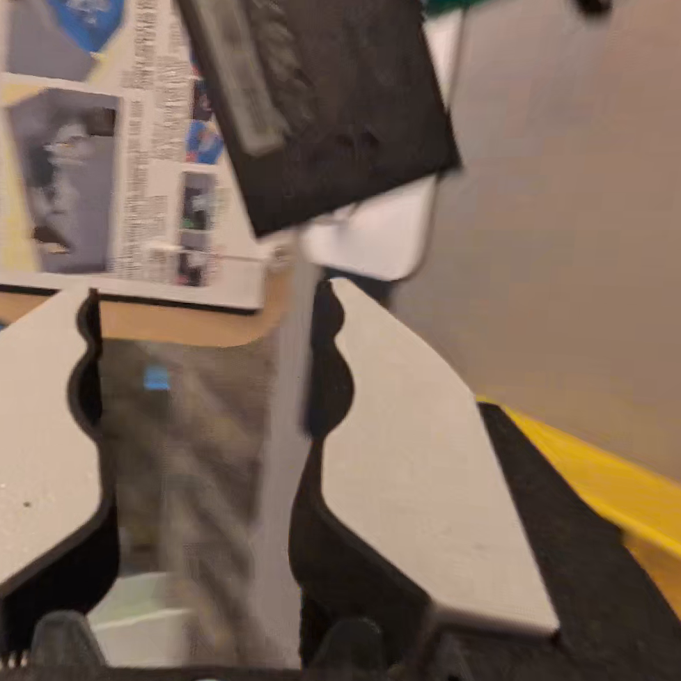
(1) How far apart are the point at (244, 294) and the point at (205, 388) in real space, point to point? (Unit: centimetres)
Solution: About 241.7 centimetres.
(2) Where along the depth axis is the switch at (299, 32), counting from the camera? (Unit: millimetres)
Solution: About 130 millimetres.
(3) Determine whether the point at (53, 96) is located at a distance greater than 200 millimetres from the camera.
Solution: Yes.
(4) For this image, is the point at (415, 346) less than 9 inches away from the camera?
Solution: Yes.
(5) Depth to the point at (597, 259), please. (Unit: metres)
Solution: About 0.377 metres.
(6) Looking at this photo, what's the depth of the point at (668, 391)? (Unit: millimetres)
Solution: About 349 millimetres.
